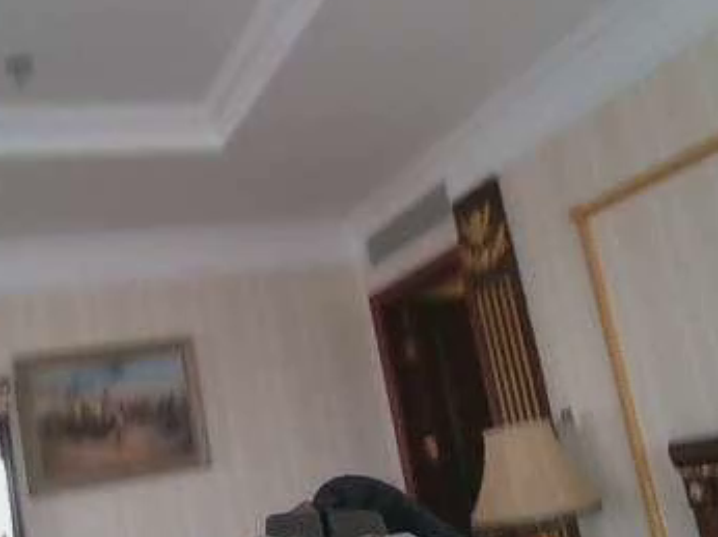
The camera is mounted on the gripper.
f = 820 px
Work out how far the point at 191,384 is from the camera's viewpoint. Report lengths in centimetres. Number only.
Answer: 357.6
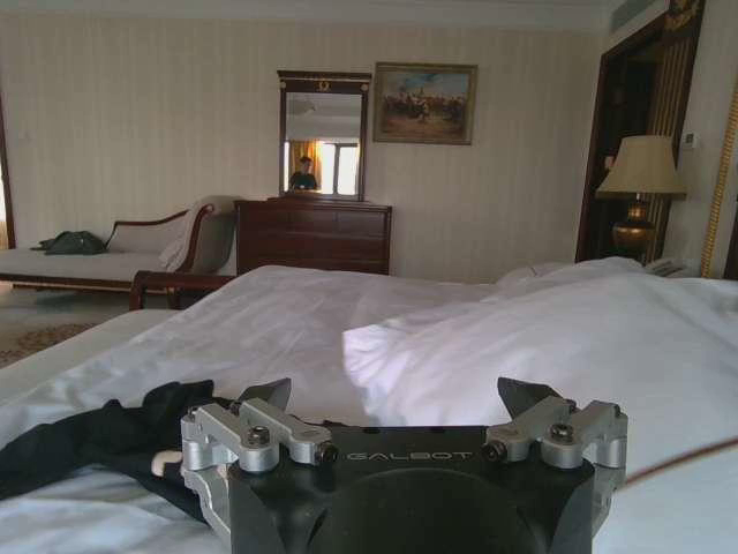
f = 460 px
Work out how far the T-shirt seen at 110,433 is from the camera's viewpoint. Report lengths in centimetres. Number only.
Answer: 53.4
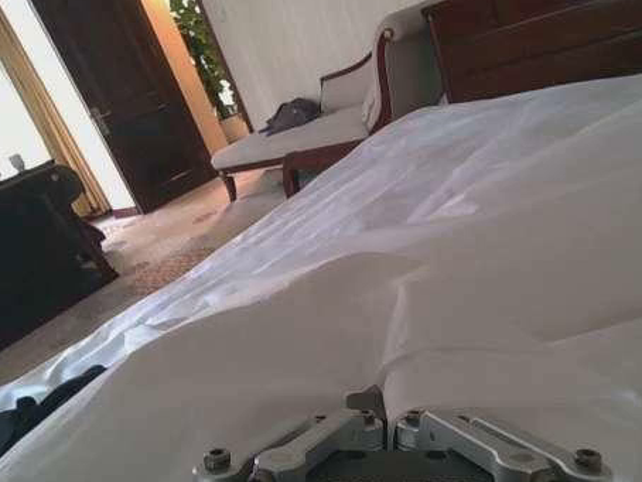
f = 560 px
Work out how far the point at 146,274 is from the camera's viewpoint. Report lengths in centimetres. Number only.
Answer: 343.4
